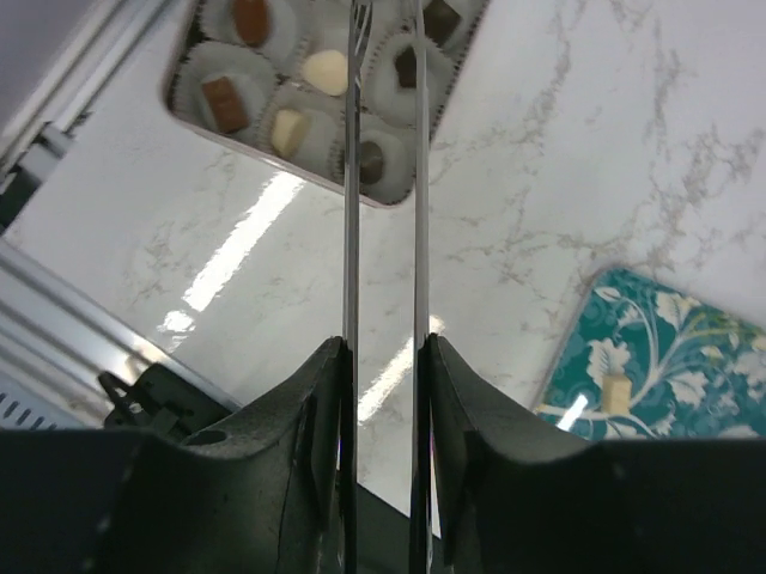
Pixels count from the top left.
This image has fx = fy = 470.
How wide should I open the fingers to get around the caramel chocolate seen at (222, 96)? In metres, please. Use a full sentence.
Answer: To grasp the caramel chocolate seen at (222, 96), the gripper must open about 0.023m.
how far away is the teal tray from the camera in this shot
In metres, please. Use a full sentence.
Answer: In this image, the depth of the teal tray is roughly 0.444m.
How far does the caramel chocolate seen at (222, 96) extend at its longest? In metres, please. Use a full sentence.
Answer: Along its longest axis, the caramel chocolate seen at (222, 96) measures 0.039m.
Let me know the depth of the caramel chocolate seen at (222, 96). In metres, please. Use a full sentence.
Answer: As far as I can tell, the caramel chocolate seen at (222, 96) is 0.333m from the camera.
